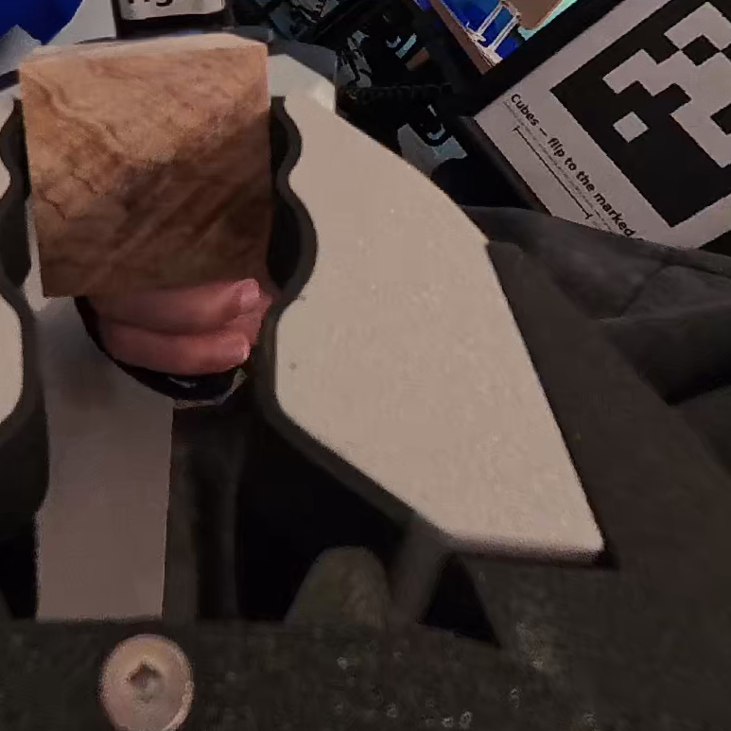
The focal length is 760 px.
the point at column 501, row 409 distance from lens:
0.08 metres.
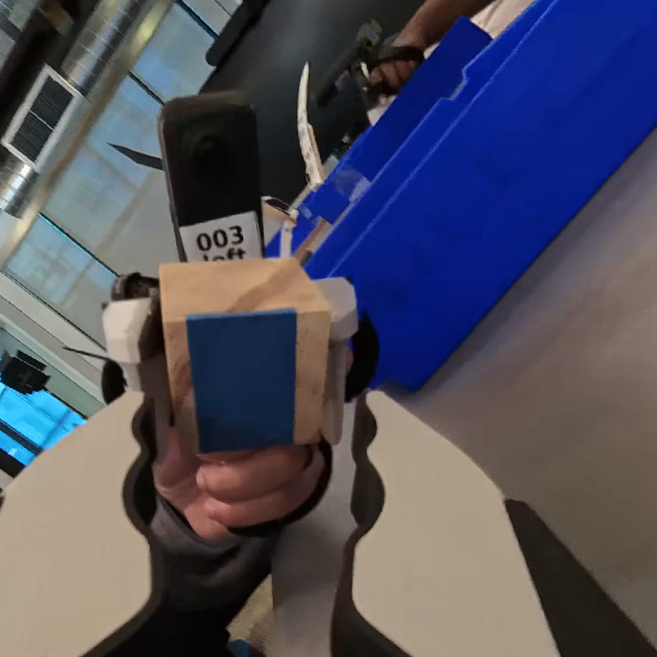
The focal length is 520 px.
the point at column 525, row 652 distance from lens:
0.06 metres.
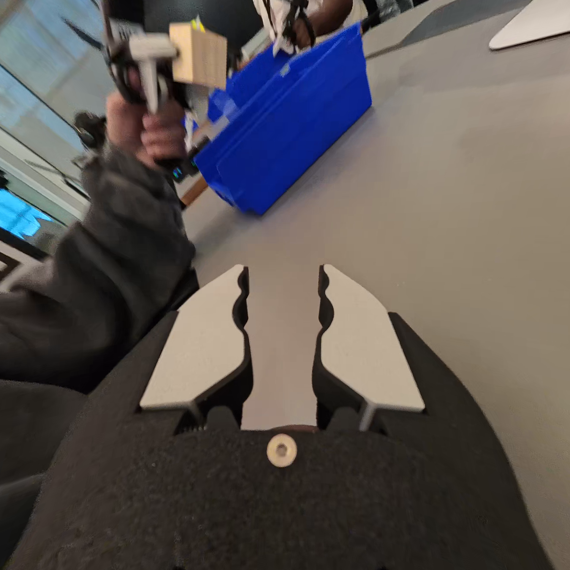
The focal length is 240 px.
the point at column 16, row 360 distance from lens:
0.29 metres.
